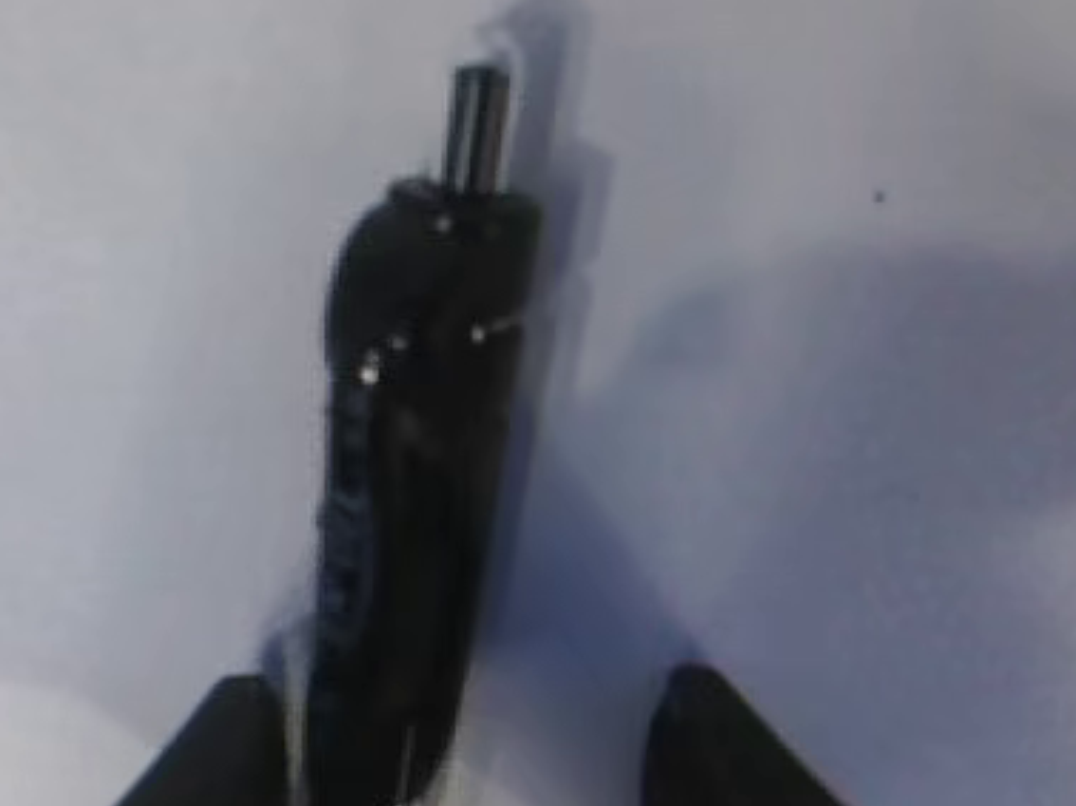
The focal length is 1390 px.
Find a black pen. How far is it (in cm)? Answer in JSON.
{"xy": [436, 269], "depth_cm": 9.9}
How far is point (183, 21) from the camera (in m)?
0.104
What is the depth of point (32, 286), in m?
0.113
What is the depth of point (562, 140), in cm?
10.4
